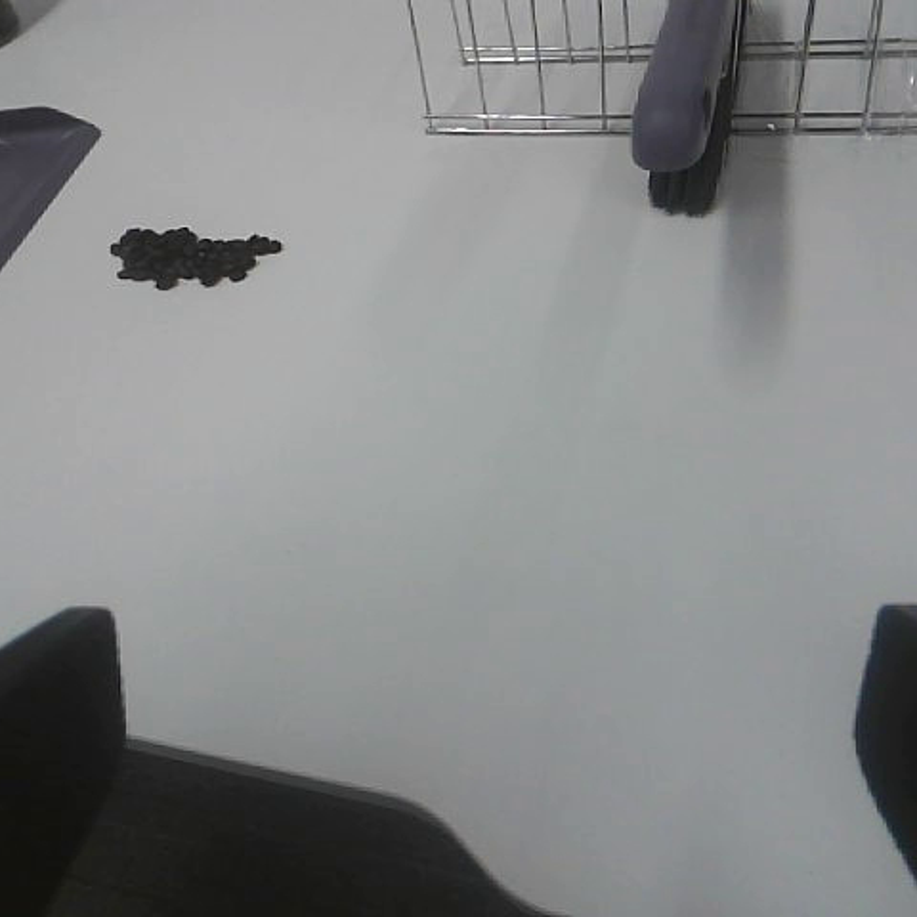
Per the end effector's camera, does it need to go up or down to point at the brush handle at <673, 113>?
Up
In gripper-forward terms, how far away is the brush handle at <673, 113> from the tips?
Approx. 26.6 cm
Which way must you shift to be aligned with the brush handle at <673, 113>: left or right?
Right
